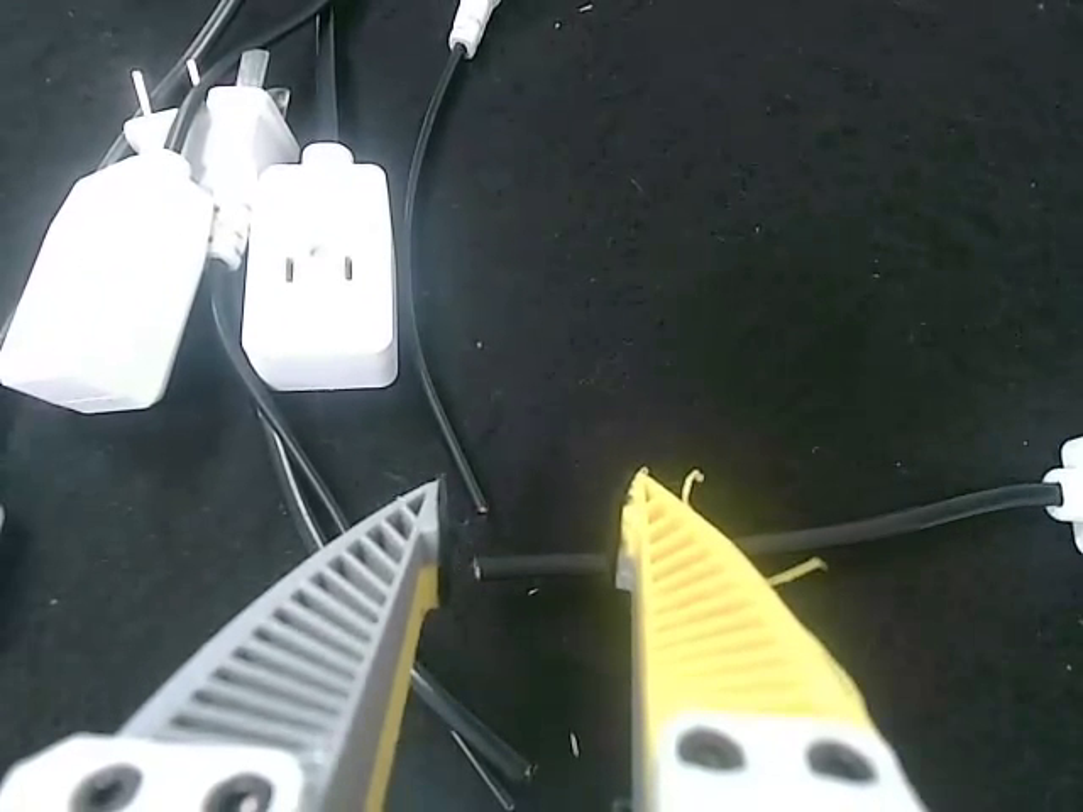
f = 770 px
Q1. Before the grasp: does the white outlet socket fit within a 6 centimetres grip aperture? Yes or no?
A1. yes

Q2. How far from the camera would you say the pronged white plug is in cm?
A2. ~15.3 centimetres

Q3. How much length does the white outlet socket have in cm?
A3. ~5.8 centimetres

